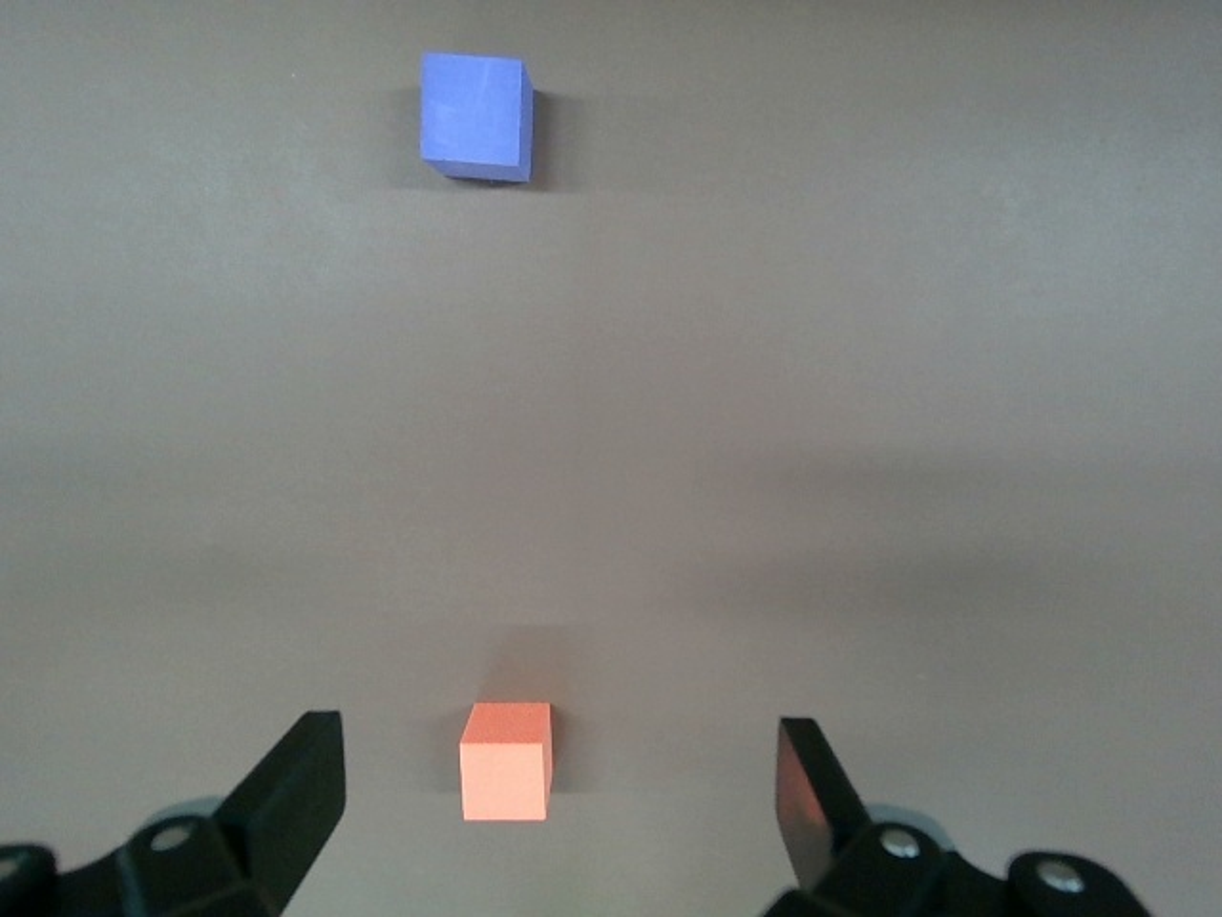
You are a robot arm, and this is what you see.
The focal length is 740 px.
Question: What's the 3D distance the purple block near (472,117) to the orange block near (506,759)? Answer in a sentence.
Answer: The estimated distance from the orange block near (506,759) to the purple block near (472,117) is 17.0 in.

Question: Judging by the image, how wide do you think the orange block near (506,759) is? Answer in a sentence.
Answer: A grasp on the orange block near (506,759) requires a jaw opening of about 2.7 in.

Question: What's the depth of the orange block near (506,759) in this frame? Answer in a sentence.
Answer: The orange block near (506,759) sits 20.9 in from the camera.

